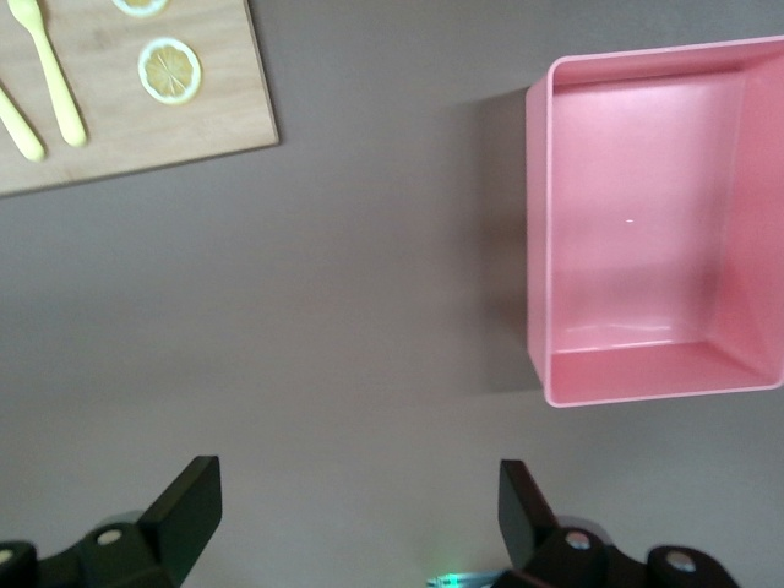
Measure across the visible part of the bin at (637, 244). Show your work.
True size ≈ 32.1 cm
Opposite edges: (654, 49), (656, 398)
Size in the image = √((656 - 654)² + (398 - 49)²) = 349 px
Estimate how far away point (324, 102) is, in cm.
48.0
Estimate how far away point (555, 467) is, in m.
0.614
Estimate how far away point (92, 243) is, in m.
0.519
